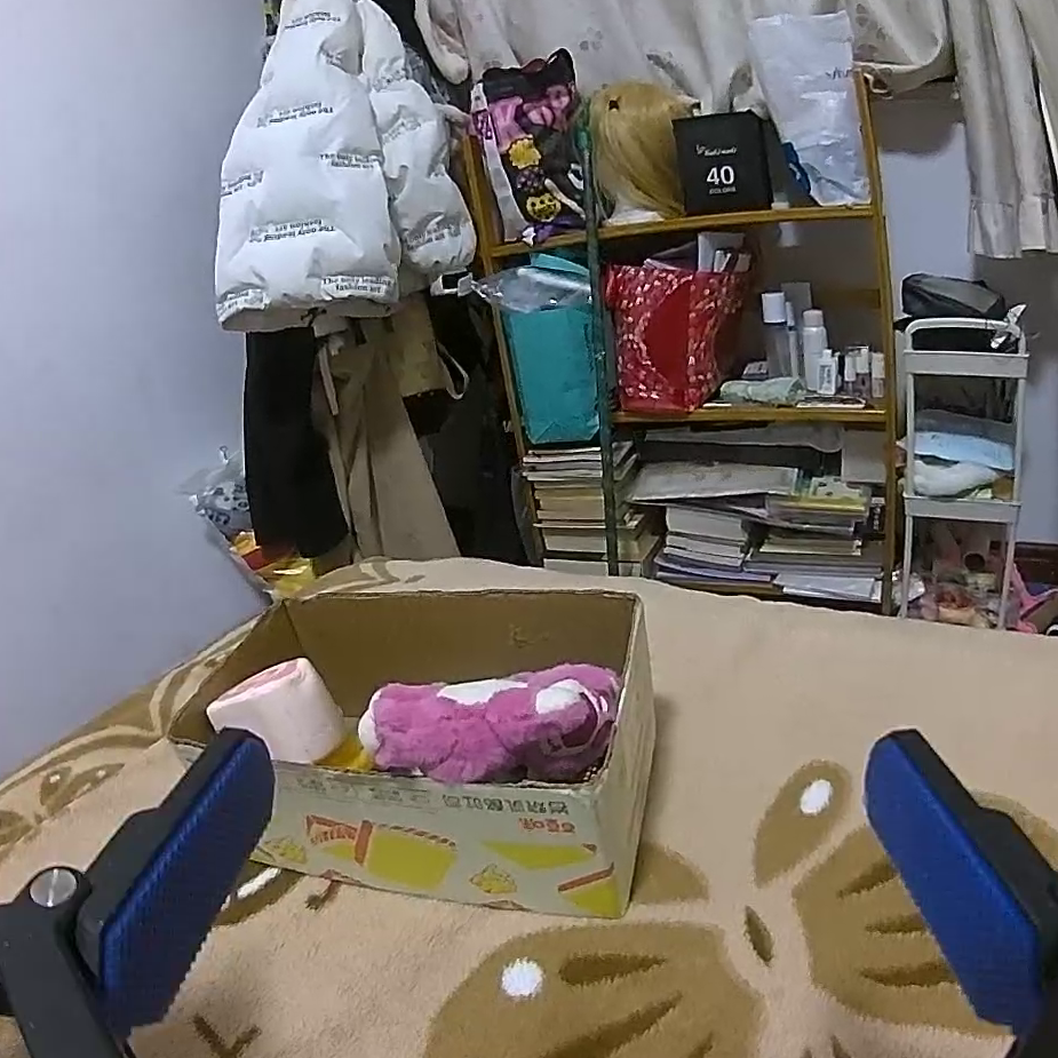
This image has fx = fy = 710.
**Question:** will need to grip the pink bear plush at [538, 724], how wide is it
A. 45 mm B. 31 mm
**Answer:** A

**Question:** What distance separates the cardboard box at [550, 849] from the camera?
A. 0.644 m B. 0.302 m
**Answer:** B

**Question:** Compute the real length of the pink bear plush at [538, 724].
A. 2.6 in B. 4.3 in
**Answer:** B

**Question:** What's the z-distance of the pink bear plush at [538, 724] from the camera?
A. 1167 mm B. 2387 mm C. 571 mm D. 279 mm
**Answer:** D

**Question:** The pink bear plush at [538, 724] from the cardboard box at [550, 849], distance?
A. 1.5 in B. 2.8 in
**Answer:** B

